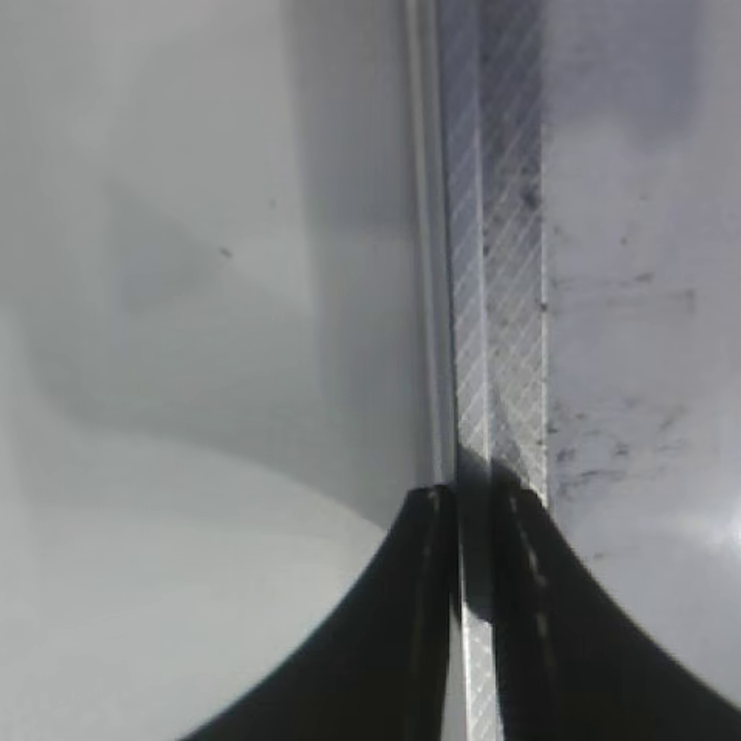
In the direction the gripper is pointing, how far off is the board at (615, 433)?
0.7cm

What's the horizontal offset of the board at (615, 433) from the tool tip in this view?
right by 2.2cm

wrist cam says up or down from the gripper's centerline for the board at (615, 433)?
up

